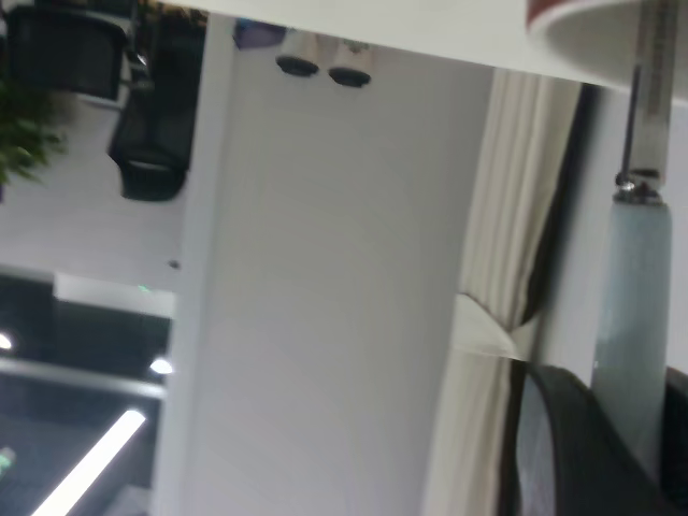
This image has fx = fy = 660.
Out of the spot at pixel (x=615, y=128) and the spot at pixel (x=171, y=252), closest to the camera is the spot at pixel (x=615, y=128).
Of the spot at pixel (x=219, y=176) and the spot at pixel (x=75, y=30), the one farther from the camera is the spot at pixel (x=75, y=30).
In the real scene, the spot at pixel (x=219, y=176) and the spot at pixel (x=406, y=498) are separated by 0.68 m, point to point.
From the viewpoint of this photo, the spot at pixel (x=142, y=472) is 3.33 m away.
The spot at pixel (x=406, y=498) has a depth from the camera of 1.21 m.
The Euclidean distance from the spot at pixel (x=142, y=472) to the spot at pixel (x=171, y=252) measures 1.12 m.
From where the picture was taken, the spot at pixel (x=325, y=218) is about 1.21 m away.
